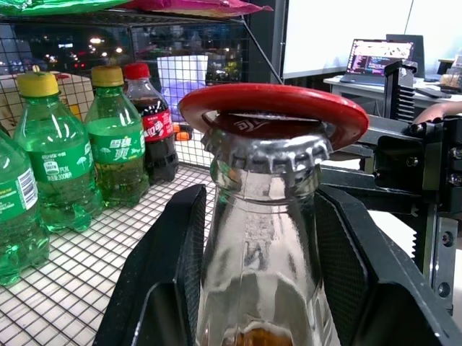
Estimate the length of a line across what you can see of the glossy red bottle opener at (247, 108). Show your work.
Actual span ≈ 4.4 cm
Opposite edges: (181, 100), (368, 125)
Span in the image = √((368 - 181)² + (125 - 100)²) = 189 px
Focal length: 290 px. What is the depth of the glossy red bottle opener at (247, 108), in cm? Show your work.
Distance = focal length · actual span / span in the image = 290 · 4.4 / 189 = 6.8 cm
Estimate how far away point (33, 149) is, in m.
0.251
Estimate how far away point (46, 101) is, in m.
0.254
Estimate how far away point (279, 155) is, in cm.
7.1
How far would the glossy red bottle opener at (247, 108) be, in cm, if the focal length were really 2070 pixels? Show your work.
Distance = focal length · actual span / span in the image = 2070 · 4.4 / 189 = 48.2 cm
